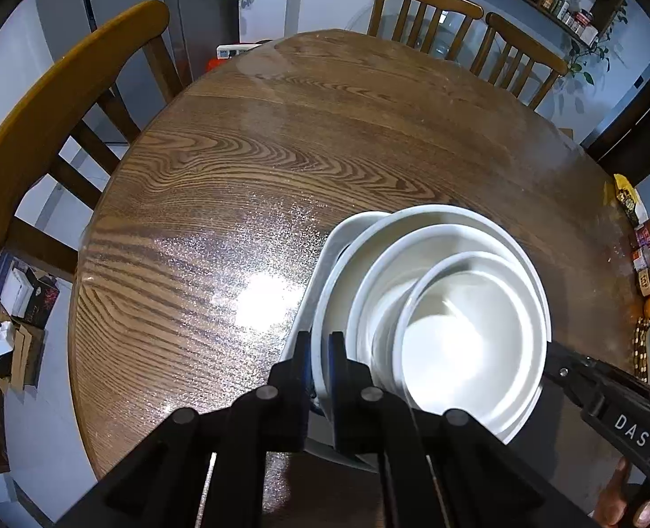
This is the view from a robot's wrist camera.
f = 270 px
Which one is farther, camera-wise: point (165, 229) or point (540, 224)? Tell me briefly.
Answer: Farther: point (540, 224)
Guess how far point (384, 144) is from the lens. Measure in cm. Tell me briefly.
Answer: Approximately 27.6 cm.
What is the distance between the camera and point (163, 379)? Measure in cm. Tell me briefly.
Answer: 16.3 cm or so.
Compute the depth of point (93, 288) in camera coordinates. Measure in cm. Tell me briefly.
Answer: Point (93, 288) sits about 17.7 cm away.
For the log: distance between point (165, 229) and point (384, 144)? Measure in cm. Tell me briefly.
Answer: Looks like 23.8 cm.
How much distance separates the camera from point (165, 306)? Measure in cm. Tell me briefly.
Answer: Roughly 18.4 cm from the viewpoint.
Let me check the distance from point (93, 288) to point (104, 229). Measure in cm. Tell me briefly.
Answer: I'd say 5.9 cm.
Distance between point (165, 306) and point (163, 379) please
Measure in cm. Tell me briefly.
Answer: Close to 5.7 cm.
